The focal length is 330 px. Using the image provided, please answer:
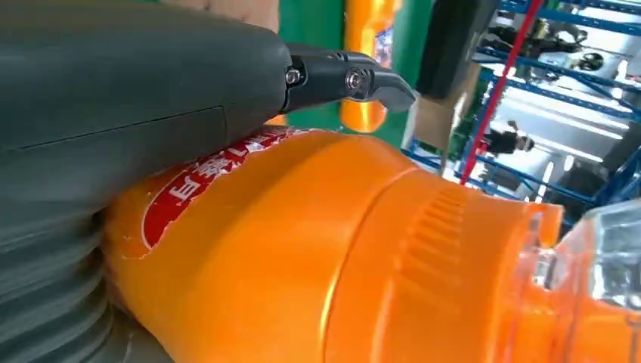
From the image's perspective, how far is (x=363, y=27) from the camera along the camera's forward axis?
0.389m

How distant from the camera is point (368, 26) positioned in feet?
1.297

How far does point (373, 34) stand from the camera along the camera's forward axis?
16.11 inches

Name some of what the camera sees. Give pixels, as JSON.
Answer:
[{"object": "bottle", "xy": [302, 249]}]
